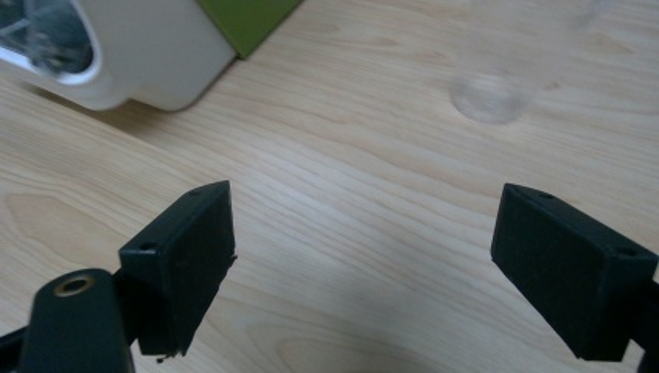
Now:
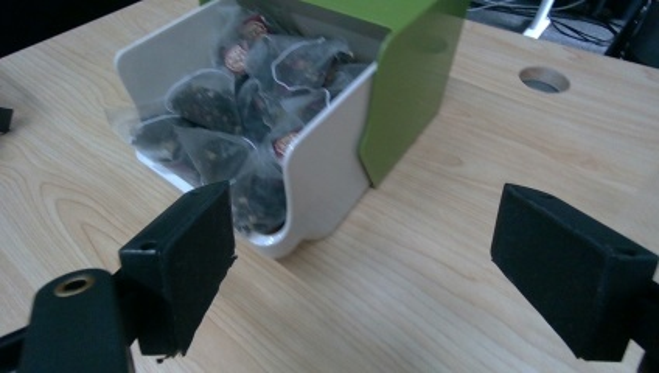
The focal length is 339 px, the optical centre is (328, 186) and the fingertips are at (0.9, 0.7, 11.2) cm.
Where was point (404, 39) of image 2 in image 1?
out of view
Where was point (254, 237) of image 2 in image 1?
[62, 76]
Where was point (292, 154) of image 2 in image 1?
out of view
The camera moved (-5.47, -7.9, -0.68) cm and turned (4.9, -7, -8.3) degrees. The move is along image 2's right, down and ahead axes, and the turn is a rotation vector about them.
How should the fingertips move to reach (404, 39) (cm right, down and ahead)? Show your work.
Same point in image 1: out of view, so can't triangulate
Depth by eye ≈ 17.9 cm
Right of the camera = (x − centre x) × depth ÷ focal length = (404 − 328) × 17.9 ÷ 339 = 4.0 cm
Down from the camera = (y − centre y) × depth ÷ focal length = (39 − 186) × 17.9 ÷ 339 = -7.8 cm
Offset = (right, down, depth) − fingertips = (4.0, -7.8, 17.9) − (0.9, 0.7, 11.2) = (3.1, -8.5, 6.7) cm
If I closed now, would that point be between the fingertips? no
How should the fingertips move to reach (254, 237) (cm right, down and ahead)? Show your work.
Same point in image 1: (62, 76)
Lens distortion: small
Corrected for the turn = (62, 76) rotated by (-4.9, 7, 8.3) degrees = (143, 84)
Shift in y = 84 − 237 = -153 px
Pixels from centre = 84 − 186 = -102 px
Depth = (focal length × move down − pixels from centre × move ahead) ÷ shift = (339 × (-7.9) − (-102) × (-0.68)) ÷ (-153) = (-2678.1 − 69.36) ÷ (-153) = -2747.46 ÷ (-153) = 18.0 cm
Right of the camera = (x − centre x) × depth ÷ focal length = (254 − 328) × 18.0 ÷ 339 = -3.9 cm
Down from the camera = (y − centre y) × depth ÷ focal length = (237 − 186) × 18.0 ÷ 339 = 2.7 cm
Offset = (right, down, depth) − fingertips = (-3.9, 2.7, 18.0) − (0.9, 0.7, 11.2) = (-4.8, 2.0, 6.8) cm
If I closed now, would that point be between the fingertips? no
